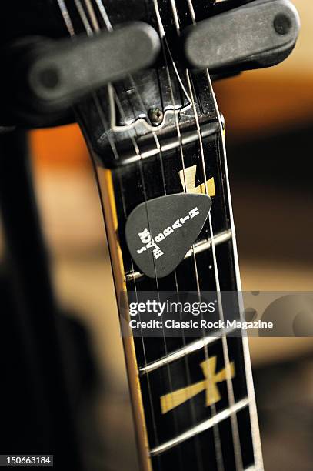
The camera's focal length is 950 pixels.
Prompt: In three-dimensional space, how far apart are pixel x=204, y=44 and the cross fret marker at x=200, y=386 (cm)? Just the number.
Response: 12.1

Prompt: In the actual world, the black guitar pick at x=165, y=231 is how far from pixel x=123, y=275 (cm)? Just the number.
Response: 2.0

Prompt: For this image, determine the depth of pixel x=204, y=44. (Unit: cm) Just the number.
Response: 28.0

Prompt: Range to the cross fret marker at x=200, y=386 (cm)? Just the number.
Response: 33.2

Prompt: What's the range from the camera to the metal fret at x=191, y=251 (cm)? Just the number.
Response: 31.4

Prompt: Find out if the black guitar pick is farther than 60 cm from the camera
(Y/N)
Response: N

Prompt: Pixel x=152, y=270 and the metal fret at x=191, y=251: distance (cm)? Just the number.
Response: 1.6

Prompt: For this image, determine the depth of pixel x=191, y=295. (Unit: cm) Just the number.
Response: 32.0

